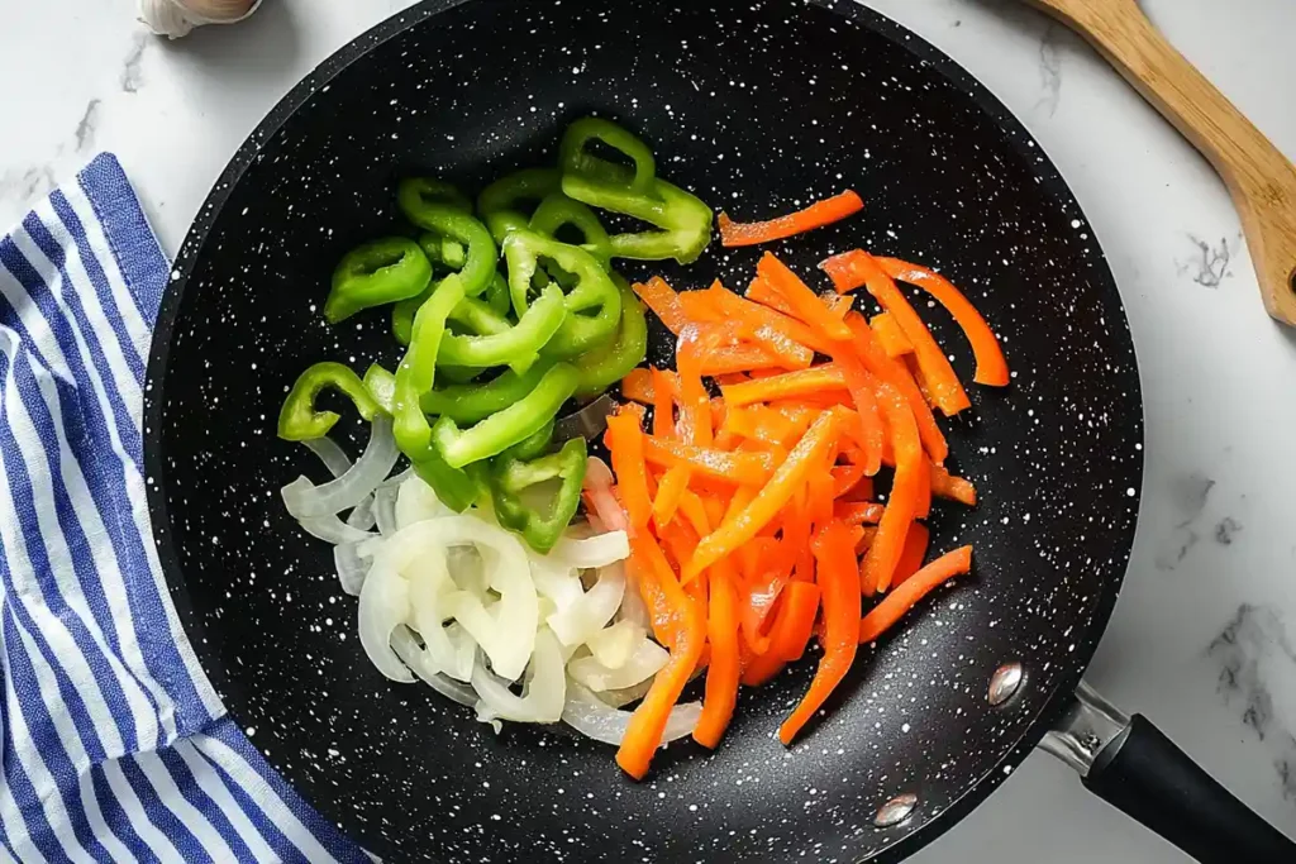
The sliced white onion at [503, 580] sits 54.1 centimetres from the camera.
